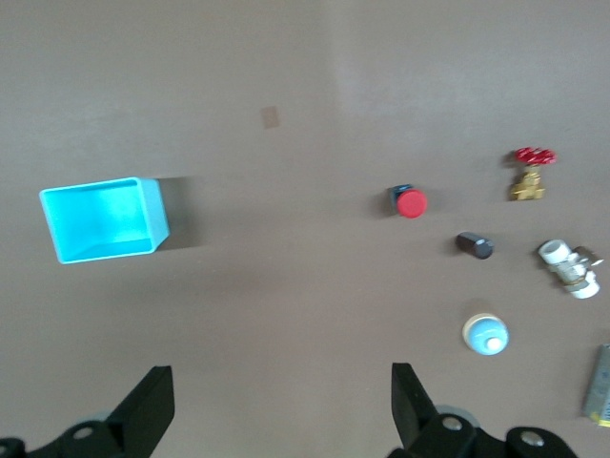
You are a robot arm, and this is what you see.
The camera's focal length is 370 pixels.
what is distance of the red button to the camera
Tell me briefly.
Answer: Around 0.479 m.
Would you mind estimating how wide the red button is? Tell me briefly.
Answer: roughly 0.038 m
